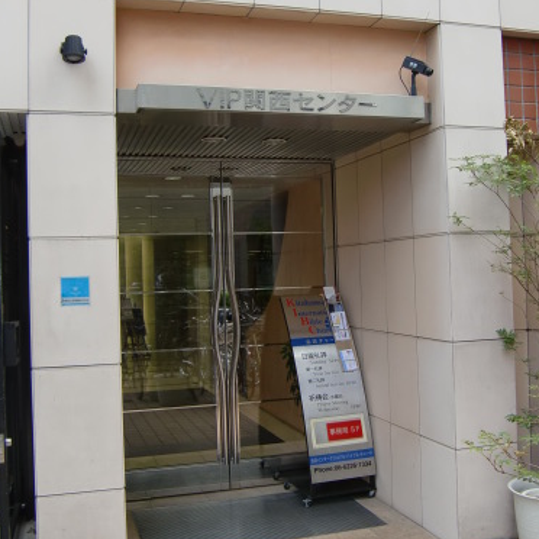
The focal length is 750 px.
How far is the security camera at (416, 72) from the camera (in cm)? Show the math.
Edges: (432, 68), (410, 94)
Actual span: about 19.6 cm
Apparent span = sqrt((432 - 410)^2 + (94 - 68)^2) = 34 px
Distance from the camera = focal length * actual span / apparent span = 750 * 19.6 / 34 = 432.4 cm
